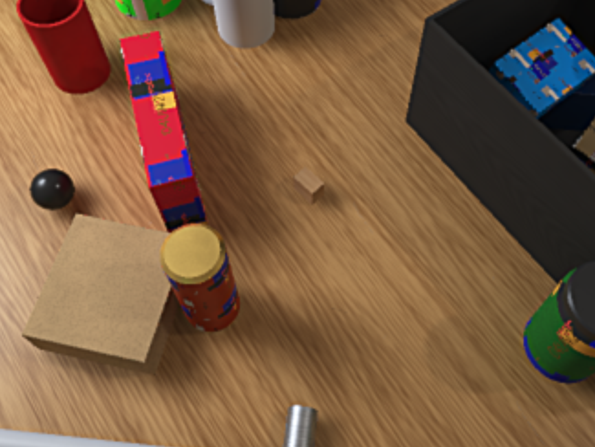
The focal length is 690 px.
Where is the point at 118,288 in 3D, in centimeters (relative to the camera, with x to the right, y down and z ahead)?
(-16.3, 5.8, 65.1)

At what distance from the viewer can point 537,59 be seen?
2.237 feet

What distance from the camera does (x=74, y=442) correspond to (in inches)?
24.23

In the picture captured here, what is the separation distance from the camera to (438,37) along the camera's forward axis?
0.62 metres

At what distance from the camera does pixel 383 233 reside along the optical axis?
718 mm

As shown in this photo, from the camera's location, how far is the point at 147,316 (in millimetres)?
639

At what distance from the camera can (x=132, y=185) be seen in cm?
74.9

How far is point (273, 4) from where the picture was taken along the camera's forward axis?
2.722 feet

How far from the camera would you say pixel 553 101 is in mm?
671
